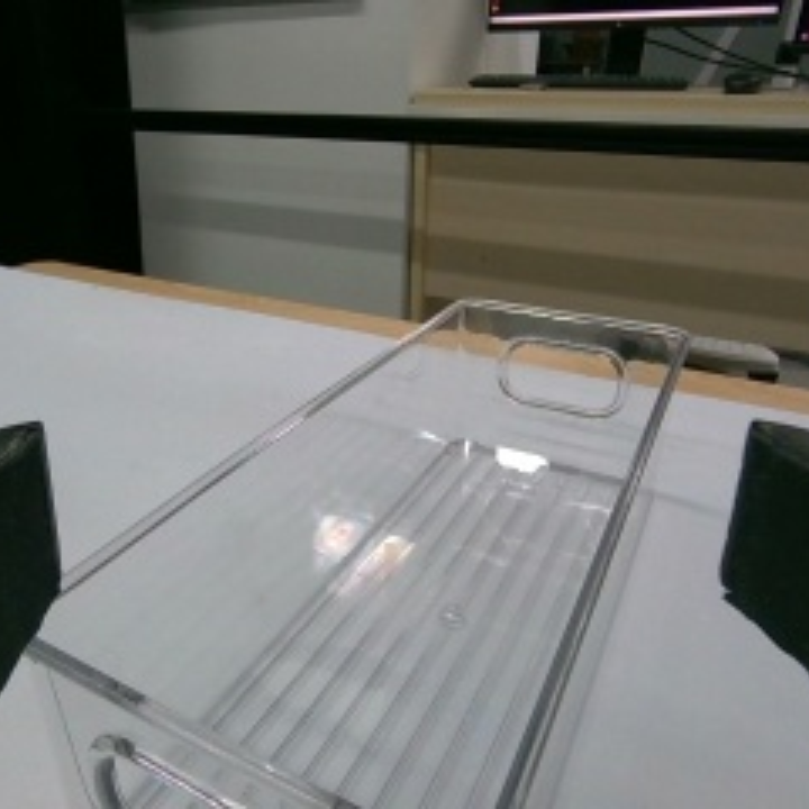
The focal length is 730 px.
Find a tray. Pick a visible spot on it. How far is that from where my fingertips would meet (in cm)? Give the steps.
Where the fingertips would meet: at (382, 445), depth ≈ 11.2 cm
Tray: at (315, 648), depth ≈ 23.1 cm
Forward = object depth - fingertip depth = 23.1 - 11.2 = 11.9 cm
Right of the fingertips ≈ -1.2 cm
Down from the fingertips ≈ 7.1 cm
Total distance = √(forward² + right² + down²) = √(11.9² + (-1.2)² + 7.1²) = 13.9 cm
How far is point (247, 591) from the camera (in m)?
0.22
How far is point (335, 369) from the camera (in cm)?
45.4
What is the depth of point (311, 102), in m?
1.53
